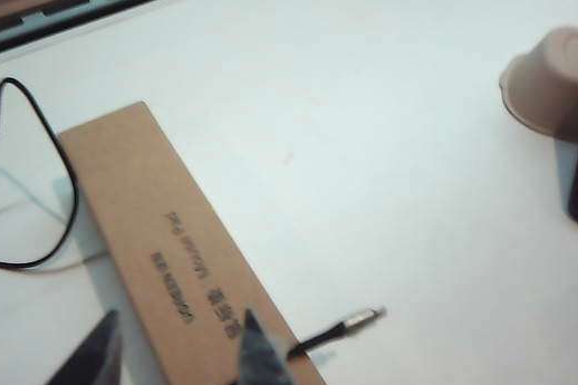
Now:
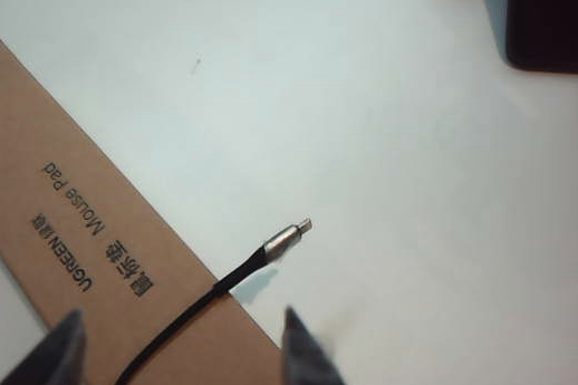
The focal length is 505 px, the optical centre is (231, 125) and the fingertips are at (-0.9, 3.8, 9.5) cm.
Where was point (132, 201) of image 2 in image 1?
[235, 258]
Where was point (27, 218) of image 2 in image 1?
[147, 252]
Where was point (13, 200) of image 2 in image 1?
[139, 234]
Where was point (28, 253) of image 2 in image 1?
[144, 281]
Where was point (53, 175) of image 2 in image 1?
[173, 222]
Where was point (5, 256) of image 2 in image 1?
[125, 279]
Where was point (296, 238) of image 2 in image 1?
[372, 321]
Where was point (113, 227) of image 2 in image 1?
[216, 275]
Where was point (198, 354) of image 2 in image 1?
out of view
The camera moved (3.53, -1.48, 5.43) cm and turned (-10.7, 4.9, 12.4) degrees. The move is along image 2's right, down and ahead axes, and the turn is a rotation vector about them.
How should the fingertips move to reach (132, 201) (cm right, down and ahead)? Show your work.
In image 1: (235, 258)
Lens distortion: small
With the camera's turn undone = (235, 258) rotated by (10.7, -4.9, -12.4) degrees = (210, 162)
Parallax in x = 210 - 132 = 78 px
Pixels from centre = 210 - 231 = -21 px
Depth = (focal length * move right - pixels from centre * move ahead) / parallax = (505 * 3.53 - (-21) * 5.43) / 78 = (1782.65 - (-114.03)) / 78 = 1896.68 / 78 = 24.3 cm
Right of the camera = (x - centre x) * depth / focal length = (132 - 231) * 24.3 / 505 = -4.8 cm
Down from the camera = (y - centre y) * depth / focal length = (201 - 125) * 24.3 / 505 = 3.7 cm
Offset = (right, down, depth) - fingertips = (-4.8, 3.7, 24.3) - (-0.9, 3.8, 9.5) = (-3.9, -0.1, 14.8) cm
Between the fingers? no
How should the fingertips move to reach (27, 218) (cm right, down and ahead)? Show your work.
In image 1: (147, 252)
Lens distortion: small
With the camera's turn undone = (147, 252) rotated by (10.7, -4.9, -12.4) degrees = (124, 176)
Parallax in x = 124 - 27 = 97 px
Pixels from centre = 124 - 231 = -107 px
Depth = (focal length * move right - pixels from centre * move ahead) / parallax = (505 * 3.53 - (-107) * 5.43) / 97 = (1782.65 - (-581.01)) / 97 = 2363.66 / 97 = 24.4 cm
Right of the camera = (x - centre x) * depth / focal length = (27 - 231) * 24.4 / 505 = -9.9 cm
Down from the camera = (y - centre y) * depth / focal length = (218 - 125) * 24.4 / 505 = 4.5 cm
Offset = (right, down, depth) - fingertips = (-9.9, 4.5, 24.4) - (-0.9, 3.8, 9.5) = (-9.0, 0.7, 14.9) cm
Between the fingers? no
